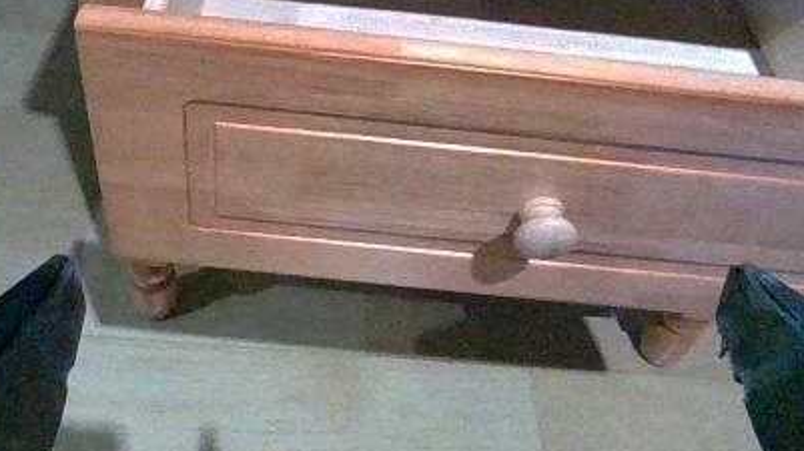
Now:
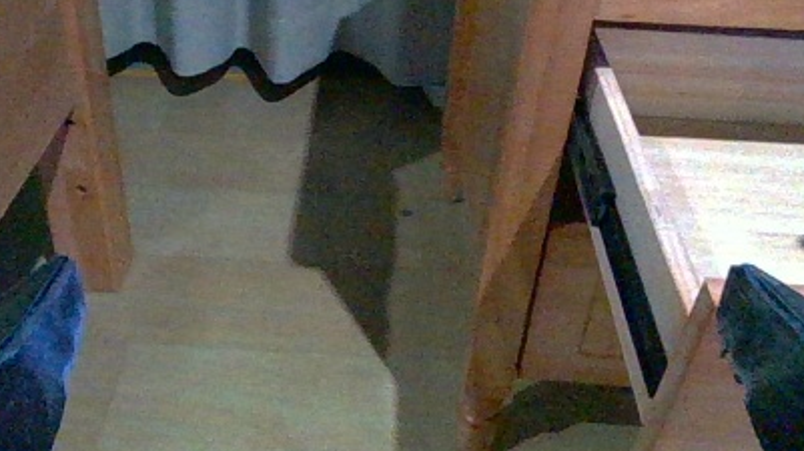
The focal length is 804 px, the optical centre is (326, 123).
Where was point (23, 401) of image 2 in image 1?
on the gripper
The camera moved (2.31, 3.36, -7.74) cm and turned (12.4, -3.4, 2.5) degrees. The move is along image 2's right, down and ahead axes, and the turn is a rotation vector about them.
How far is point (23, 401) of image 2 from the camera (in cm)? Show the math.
Match in image 1: it moves with the camera, so can't triangulate
Depth by eye ≈ 8.4 cm
